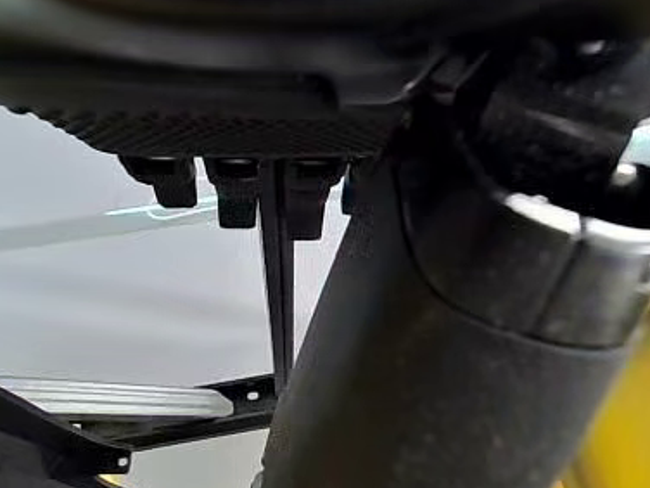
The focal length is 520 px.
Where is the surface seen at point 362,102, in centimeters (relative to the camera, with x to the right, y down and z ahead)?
(0.4, -1.6, 6.1)

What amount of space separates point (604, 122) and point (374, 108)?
0.080ft

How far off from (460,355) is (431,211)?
1.6cm

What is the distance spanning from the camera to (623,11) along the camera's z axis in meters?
0.053

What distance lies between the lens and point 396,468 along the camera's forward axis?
0.063 metres

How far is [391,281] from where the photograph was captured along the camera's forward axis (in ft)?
0.196

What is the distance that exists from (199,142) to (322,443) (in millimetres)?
46

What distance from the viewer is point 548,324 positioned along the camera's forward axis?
0.053 meters

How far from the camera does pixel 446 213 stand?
0.182 feet

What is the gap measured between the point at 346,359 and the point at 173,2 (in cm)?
4.4

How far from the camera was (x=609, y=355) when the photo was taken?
2.19 inches

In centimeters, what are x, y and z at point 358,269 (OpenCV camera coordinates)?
(0.4, 0.3, 6.4)

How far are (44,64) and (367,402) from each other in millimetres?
52

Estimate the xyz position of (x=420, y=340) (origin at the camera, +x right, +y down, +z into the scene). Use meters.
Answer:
(0.011, 0.011, 0.059)

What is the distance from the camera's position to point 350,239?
0.217ft

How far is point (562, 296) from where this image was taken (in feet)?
0.171

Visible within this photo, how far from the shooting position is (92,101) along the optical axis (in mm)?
59
